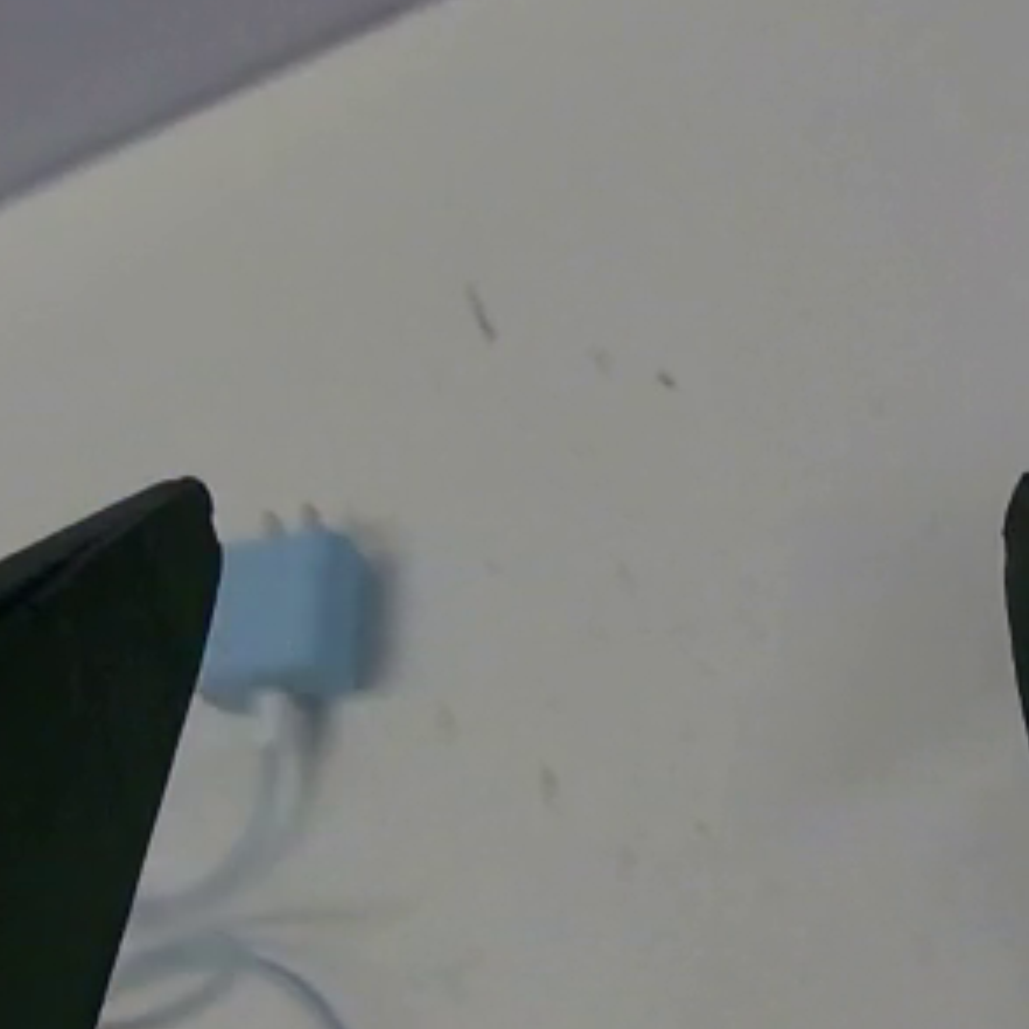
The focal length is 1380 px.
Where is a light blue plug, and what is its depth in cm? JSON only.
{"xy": [292, 617], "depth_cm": 37.4}
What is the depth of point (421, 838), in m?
0.36
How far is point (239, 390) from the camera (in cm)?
46.1
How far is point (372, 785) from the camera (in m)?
0.37
